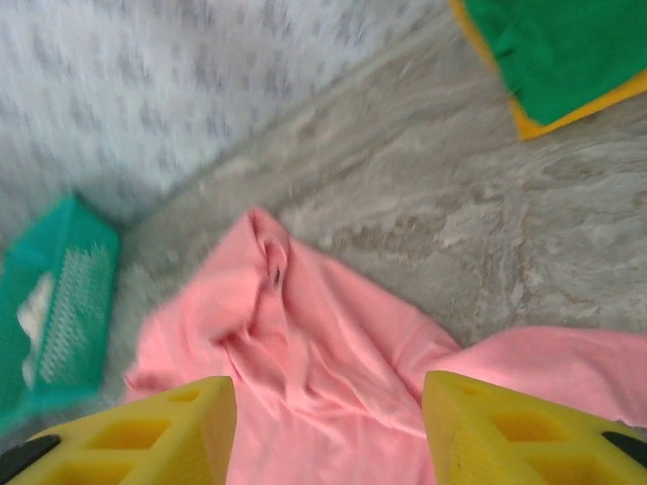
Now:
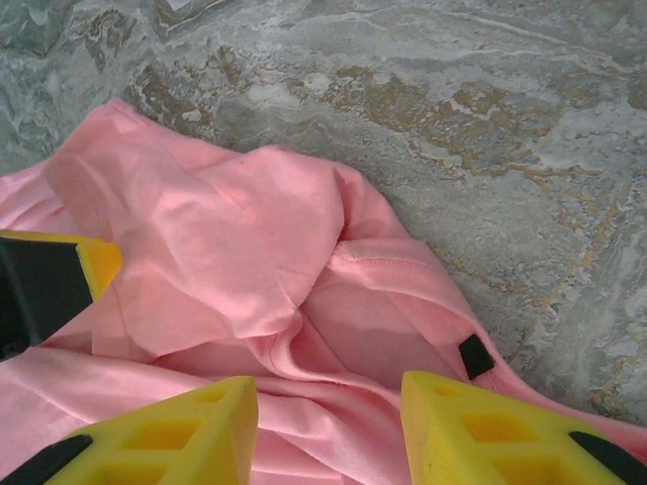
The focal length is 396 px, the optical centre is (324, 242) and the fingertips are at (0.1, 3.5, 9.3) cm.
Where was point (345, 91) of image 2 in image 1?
[340, 241]
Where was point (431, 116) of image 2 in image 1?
[386, 239]
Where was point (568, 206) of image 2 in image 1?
[465, 259]
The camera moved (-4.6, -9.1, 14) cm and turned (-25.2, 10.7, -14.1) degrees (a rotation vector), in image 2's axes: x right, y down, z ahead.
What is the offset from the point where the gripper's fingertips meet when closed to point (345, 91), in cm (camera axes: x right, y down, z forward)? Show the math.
Same point in image 1: (340, 241)
Lens distortion: small
Corrected for the turn = (340, 241) rotated by (25.2, -10.7, 14.1) degrees = (286, 50)
Parallax in x = 286 - 345 = -59 px
Pixels from centre = 286 - 324 = -38 px
Depth = (focal length * move right - pixels from centre * move ahead) / parallax = (396 * (-4.6) - (-38) * 14) / (-59) = (-1821.6 - (-532)) / (-59) = -1289.6 / (-59) = 21.9 cm
Right of the camera = (x - centre x) * depth / focal length = (345 - 324) * 21.9 / 396 = 1.2 cm
Down from the camera = (y - centre y) * depth / focal length = (91 - 242) * 21.9 / 396 = -8.4 cm
Offset = (right, down, depth) - fingertips = (1.2, -8.4, 21.9) - (0.1, 3.5, 9.3) = (1.1, -11.9, 12.6) cm
If I closed now, would that point be between the fingertips? no
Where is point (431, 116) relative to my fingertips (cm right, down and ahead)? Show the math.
Same point in image 1: (386, 239)
Lens distortion: small
Corrected for the turn = (386, 239) rotated by (25.2, -10.7, 14.1) degrees = (335, 63)
Parallax in x = 335 - 431 = -96 px
Pixels from centre = 335 - 324 = 11 px
Depth = (focal length * move right - pixels from centre * move ahead) / parallax = (396 * (-4.6) - 11 * 14) / (-96) = (-1821.6 - 154) / (-96) = -1975.6 / (-96) = 20.6 cm
Right of the camera = (x - centre x) * depth / focal length = (431 - 324) * 20.6 / 396 = 5.6 cm
Down from the camera = (y - centre y) * depth / focal length = (116 - 242) * 20.6 / 396 = -6.6 cm
Offset = (right, down, depth) - fingertips = (5.6, -6.6, 20.6) - (0.1, 3.5, 9.3) = (5.5, -10.1, 11.3) cm
If I closed now, would that point be between the fingertips? no
